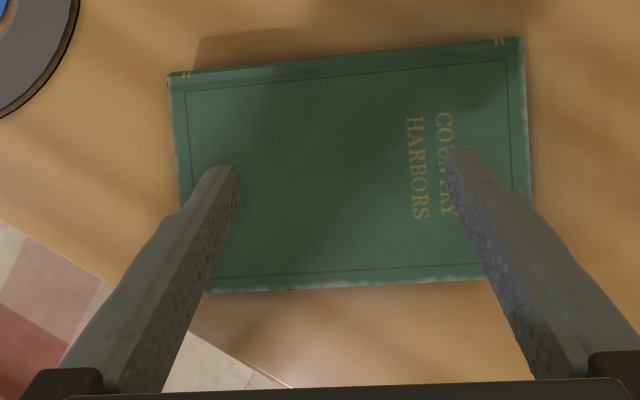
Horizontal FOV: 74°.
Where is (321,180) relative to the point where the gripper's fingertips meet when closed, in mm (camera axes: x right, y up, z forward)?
(-7, 0, 40)

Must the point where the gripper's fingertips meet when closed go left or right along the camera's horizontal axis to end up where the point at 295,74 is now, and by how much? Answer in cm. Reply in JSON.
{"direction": "left", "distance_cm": 1.9}

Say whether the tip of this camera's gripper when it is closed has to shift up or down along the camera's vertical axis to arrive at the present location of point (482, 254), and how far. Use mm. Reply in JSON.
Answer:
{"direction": "down", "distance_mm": 25}

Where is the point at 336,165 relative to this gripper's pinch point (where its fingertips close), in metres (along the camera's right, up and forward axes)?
(0.000, 0.007, 0.039)

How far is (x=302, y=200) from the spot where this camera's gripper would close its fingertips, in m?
0.046

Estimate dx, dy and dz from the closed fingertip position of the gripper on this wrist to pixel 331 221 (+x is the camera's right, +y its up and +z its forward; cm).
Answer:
(-0.2, -2.0, 4.1)

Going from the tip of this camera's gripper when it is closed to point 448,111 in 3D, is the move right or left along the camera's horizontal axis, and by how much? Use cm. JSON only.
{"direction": "right", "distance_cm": 5.3}

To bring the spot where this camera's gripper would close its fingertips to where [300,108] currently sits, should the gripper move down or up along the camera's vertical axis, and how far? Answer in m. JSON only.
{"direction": "up", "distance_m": 0.035}

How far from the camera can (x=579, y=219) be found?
22.7 cm

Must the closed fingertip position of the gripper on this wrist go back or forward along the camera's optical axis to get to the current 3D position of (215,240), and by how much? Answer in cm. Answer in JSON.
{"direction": "back", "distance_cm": 2.9}

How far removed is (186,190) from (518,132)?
162mm

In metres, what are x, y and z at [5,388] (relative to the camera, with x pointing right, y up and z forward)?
(-0.850, -0.509, 1.155)

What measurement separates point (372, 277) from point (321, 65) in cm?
10.5

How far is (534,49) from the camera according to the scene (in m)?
0.223

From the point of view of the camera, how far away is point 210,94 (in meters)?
0.210

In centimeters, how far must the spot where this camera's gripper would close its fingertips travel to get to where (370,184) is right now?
4.2

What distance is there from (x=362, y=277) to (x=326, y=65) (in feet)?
0.341

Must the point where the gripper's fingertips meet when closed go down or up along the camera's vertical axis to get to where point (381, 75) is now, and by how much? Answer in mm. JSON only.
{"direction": "up", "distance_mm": 49}

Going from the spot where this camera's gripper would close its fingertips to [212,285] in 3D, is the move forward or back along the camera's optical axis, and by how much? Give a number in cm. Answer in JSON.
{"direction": "forward", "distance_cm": 4.9}

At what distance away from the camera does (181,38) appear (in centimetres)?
23.9
